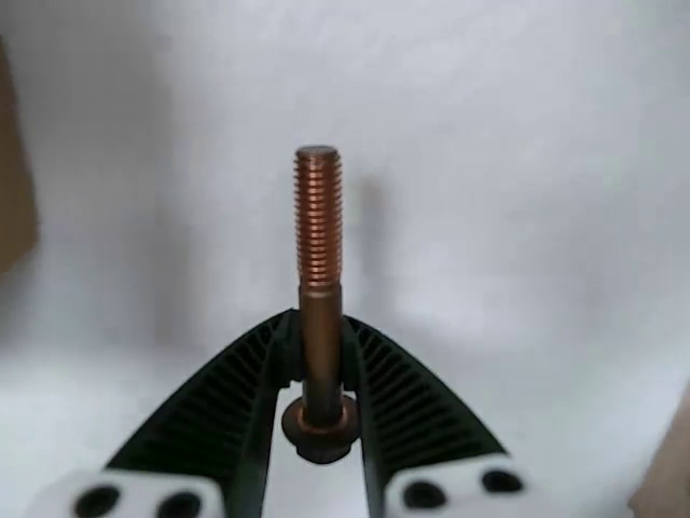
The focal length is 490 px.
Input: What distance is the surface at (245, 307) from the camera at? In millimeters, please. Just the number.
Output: 145
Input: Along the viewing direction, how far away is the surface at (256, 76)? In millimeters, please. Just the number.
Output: 119
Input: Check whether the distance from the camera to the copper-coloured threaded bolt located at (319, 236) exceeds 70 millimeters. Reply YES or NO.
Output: YES
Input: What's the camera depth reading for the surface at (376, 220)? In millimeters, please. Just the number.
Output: 134
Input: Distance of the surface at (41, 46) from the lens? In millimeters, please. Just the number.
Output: 116
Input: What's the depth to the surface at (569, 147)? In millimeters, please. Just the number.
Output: 126
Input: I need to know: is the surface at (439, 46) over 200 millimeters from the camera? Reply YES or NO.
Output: NO
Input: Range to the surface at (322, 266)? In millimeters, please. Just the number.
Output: 110
